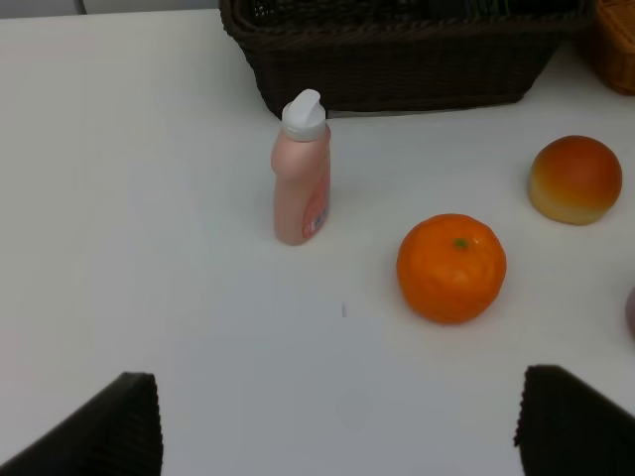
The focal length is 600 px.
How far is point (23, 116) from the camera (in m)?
0.52
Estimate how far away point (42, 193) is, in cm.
47.3
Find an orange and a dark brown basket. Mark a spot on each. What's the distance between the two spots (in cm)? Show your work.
Orange: at (450, 262), depth: about 38.4 cm
Dark brown basket: at (371, 55), depth: about 47.3 cm
Offset in the image plane: about 16.4 cm
Depth offset = 47.3 - 38.4 = 8.9 cm
Straight-line distance = sqrt(offset in the image plane^2 + depth offset^2) = sqrt(16.4^2 + 8.9^2) = 18.7 cm
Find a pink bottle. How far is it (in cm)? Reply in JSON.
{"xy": [301, 156], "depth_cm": 38.9}
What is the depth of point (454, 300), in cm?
38.2
